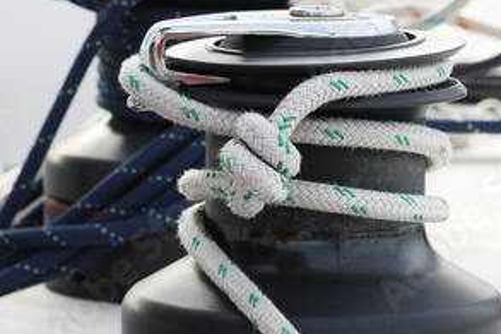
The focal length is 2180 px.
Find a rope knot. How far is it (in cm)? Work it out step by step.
Pixel: (259, 165)
Edge pixels: (253, 216), (260, 115)
Apparent span = sqrt((260 - 253)**2 + (216 - 115)**2) = 101 px
Actual span ~ 3.9 cm
Distance = focal length * actual span / apparent span = 2180 * 3.9 / 101 = 84.2 cm
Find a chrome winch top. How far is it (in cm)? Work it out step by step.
Pixel: (284, 45)
Edge pixels: (141, 48), (455, 38)
Apparent span = sqrt((455 - 141)**2 + (48 - 38)**2) = 314 px
Actual span ~ 13.1 cm
Distance = focal length * actual span / apparent span = 2180 * 13.1 / 314 = 90.9 cm
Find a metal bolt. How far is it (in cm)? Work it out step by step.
Pixel: (317, 11)
Edge pixels: (289, 11), (344, 12)
Apparent span = sqrt((344 - 289)**2 + (12 - 11)**2) = 55 px
Actual span ~ 2.3 cm
Distance = focal length * actual span / apparent span = 2180 * 2.3 / 55 = 91.2 cm
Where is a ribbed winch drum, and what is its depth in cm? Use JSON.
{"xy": [306, 250], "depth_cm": 90.5}
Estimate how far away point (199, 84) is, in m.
0.90
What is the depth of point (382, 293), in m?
0.90
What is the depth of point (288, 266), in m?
0.90
